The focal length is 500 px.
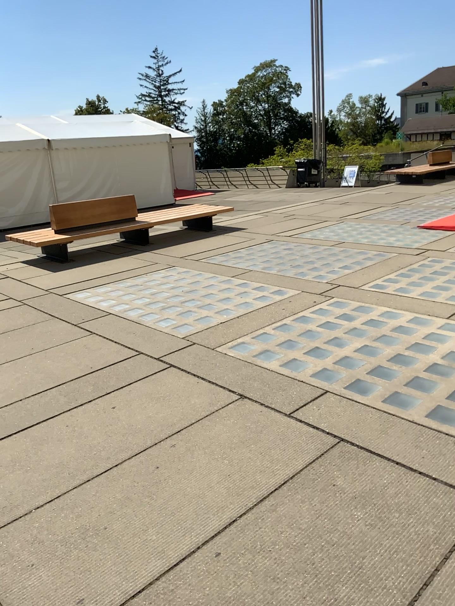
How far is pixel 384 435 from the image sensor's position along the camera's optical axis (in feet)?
8.69

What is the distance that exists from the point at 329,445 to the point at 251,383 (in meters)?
0.82

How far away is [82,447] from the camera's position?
2.79 metres

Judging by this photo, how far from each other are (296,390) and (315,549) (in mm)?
1284

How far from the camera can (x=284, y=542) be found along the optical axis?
6.64 ft

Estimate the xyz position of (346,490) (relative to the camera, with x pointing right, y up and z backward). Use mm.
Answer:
(547, -888, -2307)

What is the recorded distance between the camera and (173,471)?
253 cm

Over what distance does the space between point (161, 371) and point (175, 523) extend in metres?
1.58

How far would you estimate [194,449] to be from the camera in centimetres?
269

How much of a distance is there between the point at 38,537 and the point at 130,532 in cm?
40

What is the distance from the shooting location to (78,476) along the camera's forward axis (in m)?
2.55

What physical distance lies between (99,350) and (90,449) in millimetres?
1471

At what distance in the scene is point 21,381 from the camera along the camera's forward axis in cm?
364

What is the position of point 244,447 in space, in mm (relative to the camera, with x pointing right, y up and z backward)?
(94, -806, -2684)

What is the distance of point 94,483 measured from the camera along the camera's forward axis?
2482mm

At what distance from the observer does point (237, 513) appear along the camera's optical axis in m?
2.20

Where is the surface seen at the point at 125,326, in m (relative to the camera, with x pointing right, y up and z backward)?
(-0.92, -0.28, -4.60)

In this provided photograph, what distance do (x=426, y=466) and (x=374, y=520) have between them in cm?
47
